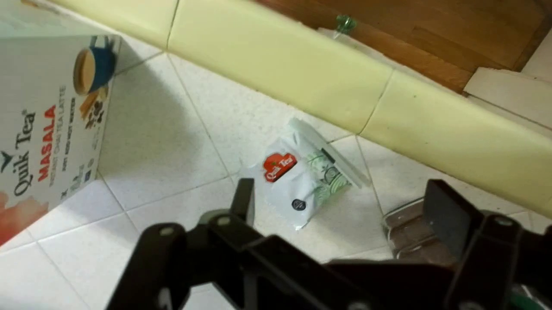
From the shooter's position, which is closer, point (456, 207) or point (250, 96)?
point (456, 207)

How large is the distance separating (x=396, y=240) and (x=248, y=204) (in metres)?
0.14

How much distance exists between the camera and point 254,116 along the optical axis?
24.4 cm

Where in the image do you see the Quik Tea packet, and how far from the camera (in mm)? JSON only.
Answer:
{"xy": [298, 182], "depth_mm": 256}

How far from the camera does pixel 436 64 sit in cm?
102.8

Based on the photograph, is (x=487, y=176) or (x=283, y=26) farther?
(x=487, y=176)

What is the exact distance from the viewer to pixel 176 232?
4.21 inches

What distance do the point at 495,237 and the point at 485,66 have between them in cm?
114.0

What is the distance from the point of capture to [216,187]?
27.1 centimetres

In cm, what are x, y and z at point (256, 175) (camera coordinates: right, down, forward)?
(-1.8, 1.6, 26.3)

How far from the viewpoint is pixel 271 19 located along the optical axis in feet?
0.70

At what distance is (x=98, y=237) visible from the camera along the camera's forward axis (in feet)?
1.00

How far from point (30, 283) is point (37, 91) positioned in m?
0.28

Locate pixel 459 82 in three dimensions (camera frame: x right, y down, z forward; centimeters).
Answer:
(59.7, -24.2, 104.4)

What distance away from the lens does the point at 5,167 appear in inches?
6.53

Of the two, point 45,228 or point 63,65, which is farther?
point 45,228

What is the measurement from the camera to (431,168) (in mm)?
246

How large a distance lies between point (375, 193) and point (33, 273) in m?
0.36
